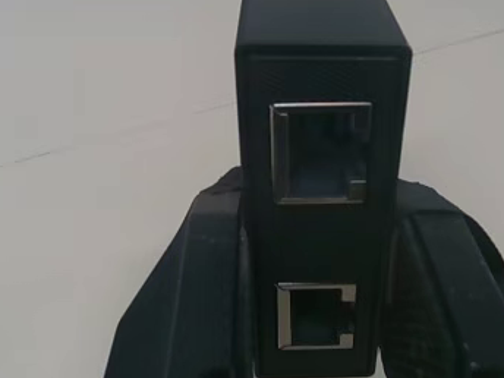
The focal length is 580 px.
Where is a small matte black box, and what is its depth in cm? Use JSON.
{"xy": [321, 50], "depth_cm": 6.6}
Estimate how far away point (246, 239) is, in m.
0.076
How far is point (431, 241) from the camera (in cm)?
7.0
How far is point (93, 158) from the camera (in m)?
0.207
